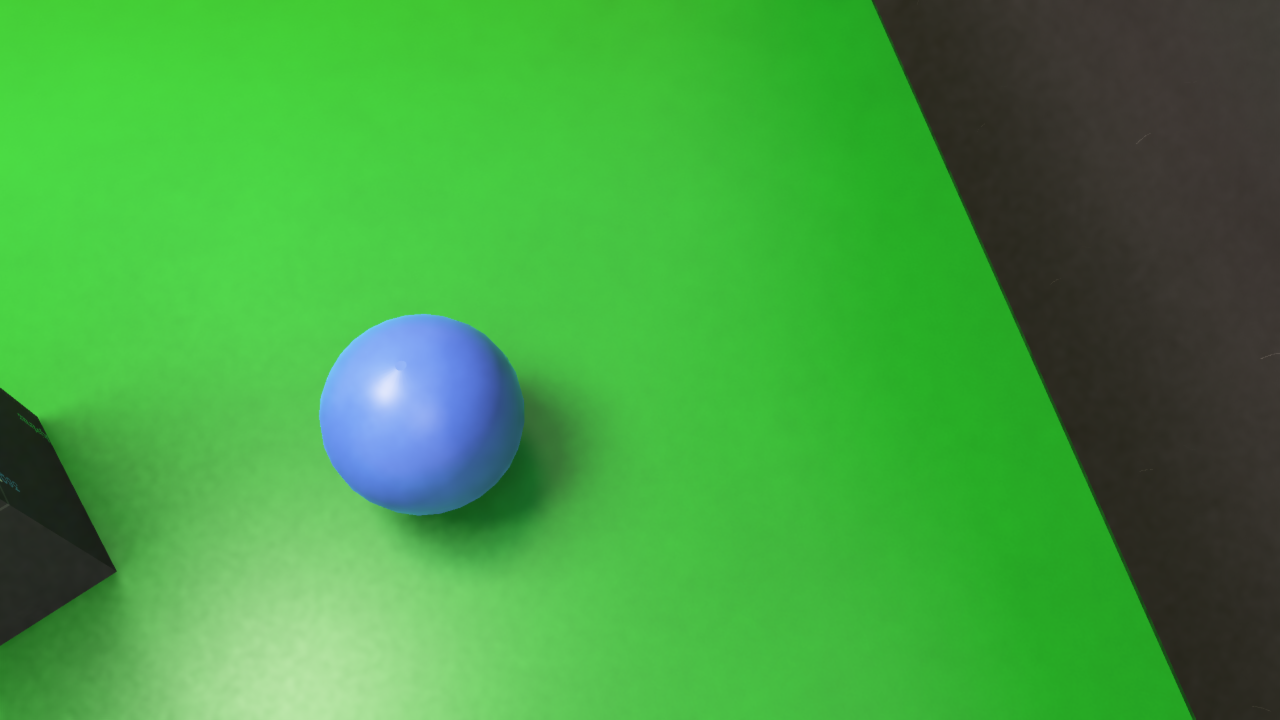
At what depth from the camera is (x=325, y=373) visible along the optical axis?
12.57 inches

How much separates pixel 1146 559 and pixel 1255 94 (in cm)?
22.8

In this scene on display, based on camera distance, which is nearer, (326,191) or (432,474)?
(432,474)

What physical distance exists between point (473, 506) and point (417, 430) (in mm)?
52

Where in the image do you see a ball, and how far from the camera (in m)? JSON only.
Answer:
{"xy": [422, 414], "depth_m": 0.252}

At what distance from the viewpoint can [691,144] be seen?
14.31 inches

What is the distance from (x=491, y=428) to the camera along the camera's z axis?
0.858 feet

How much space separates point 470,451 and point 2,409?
0.142 metres

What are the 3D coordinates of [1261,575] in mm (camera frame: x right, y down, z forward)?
(248, 86, 391)

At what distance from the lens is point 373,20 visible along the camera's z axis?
15.74 inches

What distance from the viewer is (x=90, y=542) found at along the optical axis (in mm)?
281

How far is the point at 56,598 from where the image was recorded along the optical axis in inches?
10.96

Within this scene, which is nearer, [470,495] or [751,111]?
[470,495]

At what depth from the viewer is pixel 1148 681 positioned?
26.6 centimetres

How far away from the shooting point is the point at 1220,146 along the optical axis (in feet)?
1.219

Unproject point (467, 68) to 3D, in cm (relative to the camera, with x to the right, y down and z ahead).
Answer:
(-6.8, -11.4, 38.5)
